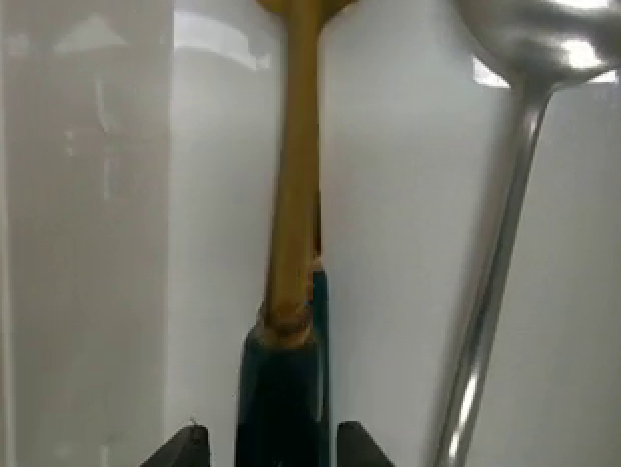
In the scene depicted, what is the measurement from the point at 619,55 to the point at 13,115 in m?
0.124

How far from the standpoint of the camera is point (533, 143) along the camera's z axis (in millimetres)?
189

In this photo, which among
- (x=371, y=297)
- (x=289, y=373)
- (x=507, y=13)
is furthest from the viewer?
(x=371, y=297)

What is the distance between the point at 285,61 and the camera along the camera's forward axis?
19.9 cm

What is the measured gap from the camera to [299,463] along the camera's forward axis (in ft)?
0.486

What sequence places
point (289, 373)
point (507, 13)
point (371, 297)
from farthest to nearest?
point (371, 297), point (507, 13), point (289, 373)

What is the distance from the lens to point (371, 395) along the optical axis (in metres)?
0.204

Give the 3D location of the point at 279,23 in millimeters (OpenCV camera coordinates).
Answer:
(-8, -50, 199)

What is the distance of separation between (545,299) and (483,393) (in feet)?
0.093

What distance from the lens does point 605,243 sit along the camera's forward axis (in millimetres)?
190

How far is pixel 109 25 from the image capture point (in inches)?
6.78

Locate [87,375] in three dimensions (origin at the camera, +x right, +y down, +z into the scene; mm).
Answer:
(-49, 32, 172)

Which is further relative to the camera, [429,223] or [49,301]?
[429,223]

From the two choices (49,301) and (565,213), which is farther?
(565,213)

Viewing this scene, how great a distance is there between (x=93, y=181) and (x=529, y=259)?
104 mm

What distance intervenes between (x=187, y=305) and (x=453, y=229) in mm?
72

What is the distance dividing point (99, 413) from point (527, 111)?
122mm

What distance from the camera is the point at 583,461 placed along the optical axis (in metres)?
0.196

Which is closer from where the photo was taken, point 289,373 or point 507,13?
point 289,373

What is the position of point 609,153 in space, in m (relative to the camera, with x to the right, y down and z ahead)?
(0.069, -0.018, 0.188)

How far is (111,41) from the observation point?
0.570ft

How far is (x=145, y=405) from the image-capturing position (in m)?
0.205

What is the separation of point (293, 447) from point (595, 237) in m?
0.092
